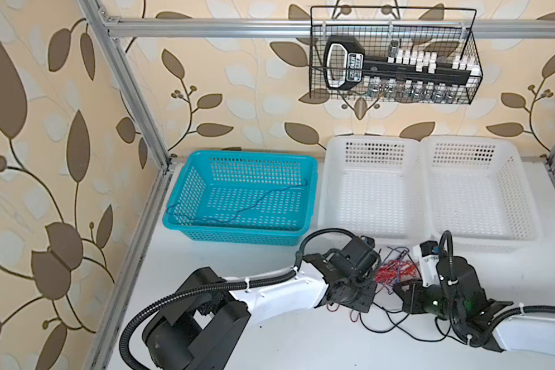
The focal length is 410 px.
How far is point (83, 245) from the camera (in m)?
0.89
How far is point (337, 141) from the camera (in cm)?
115.0
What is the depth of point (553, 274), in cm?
97.8
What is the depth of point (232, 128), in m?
1.18
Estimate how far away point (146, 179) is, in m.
1.20
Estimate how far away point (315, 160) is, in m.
1.08
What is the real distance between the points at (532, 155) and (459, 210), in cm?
33.6
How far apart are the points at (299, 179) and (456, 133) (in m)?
0.47
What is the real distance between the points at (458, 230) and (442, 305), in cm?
33.0
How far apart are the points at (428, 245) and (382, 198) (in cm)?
32.1
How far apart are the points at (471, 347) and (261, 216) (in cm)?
62.8
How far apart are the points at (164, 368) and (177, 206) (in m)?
0.60
